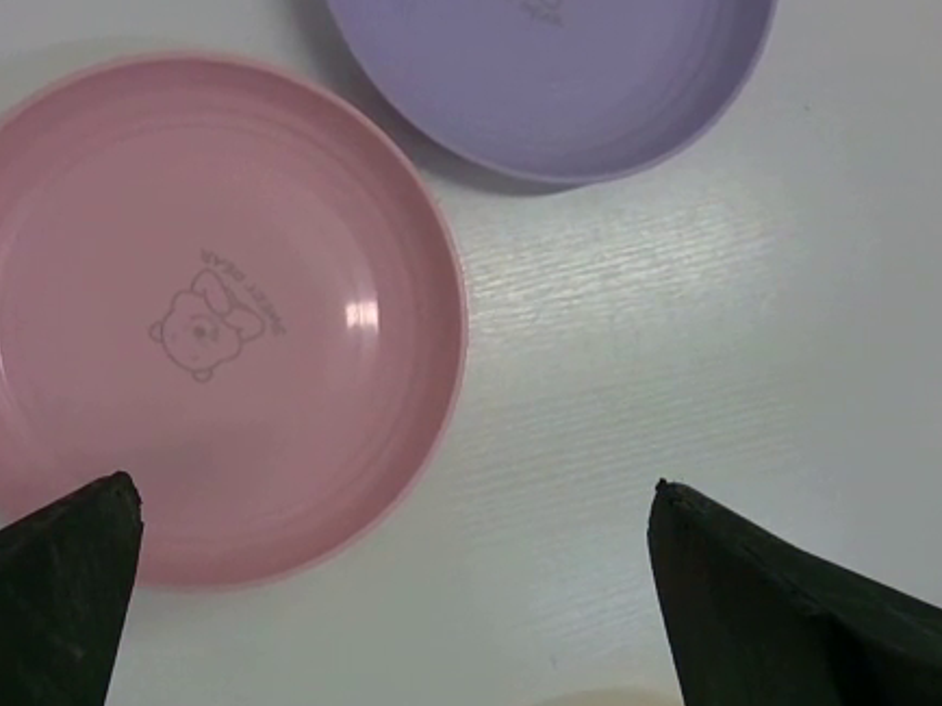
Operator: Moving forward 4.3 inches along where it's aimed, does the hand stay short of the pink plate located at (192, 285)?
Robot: yes
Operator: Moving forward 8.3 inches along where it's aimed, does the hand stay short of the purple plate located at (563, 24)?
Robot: yes
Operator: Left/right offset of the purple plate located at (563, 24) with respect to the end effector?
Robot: right by 62 millimeters
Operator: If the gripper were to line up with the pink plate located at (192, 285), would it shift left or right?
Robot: left
